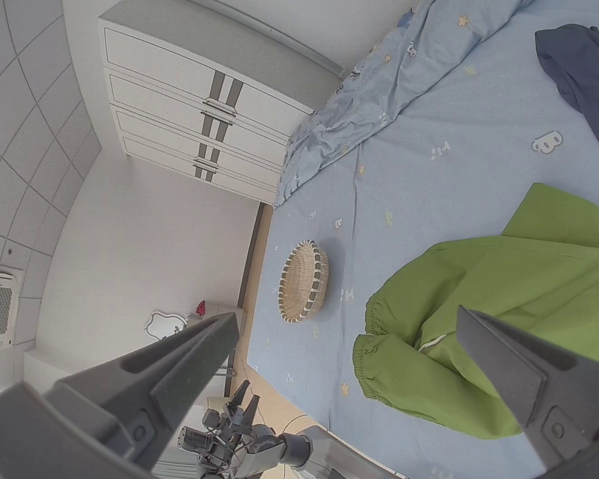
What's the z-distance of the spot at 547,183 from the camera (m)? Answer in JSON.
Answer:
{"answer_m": 0.22}
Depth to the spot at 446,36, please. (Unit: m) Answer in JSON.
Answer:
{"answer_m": 0.38}
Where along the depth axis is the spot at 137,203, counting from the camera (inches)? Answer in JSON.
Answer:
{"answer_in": 123}
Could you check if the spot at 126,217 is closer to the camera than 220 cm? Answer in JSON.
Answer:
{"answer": false}
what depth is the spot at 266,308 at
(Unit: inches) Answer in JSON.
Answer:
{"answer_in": 47}
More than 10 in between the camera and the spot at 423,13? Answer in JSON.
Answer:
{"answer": true}
